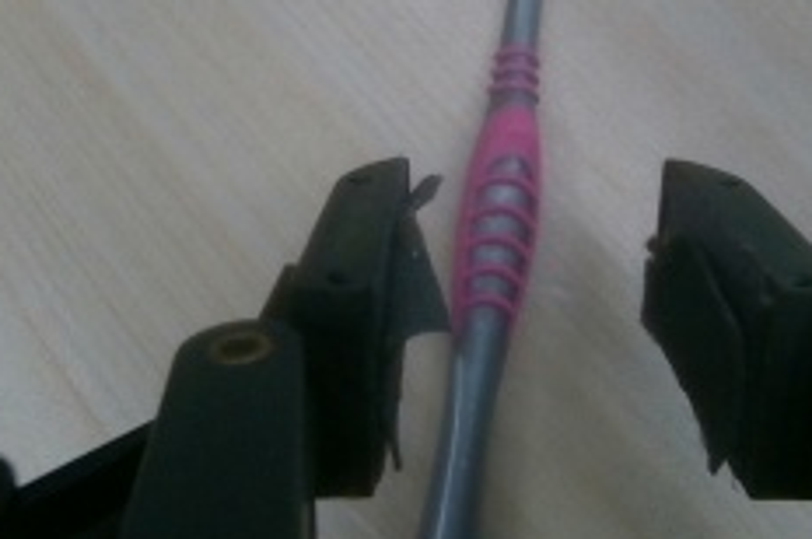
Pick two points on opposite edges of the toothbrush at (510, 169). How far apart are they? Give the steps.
True size ≈ 1.2 cm
Opposite edges: (469, 164), (542, 174)
Size in pixels = √((542 − 469)² + (174 − 164)²) = 74 px
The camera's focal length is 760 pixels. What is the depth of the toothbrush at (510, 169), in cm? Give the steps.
Depth = focal length × true size ÷ size in pixels = 760 × 1.2 ÷ 74 = 12.3 cm
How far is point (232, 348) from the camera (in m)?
0.069
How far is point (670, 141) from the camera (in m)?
0.137
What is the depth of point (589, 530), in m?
0.125
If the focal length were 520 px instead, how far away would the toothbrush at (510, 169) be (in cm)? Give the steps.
Depth = focal length × true size ÷ size in pixels = 520 × 1.2 ÷ 74 = 8.4 cm
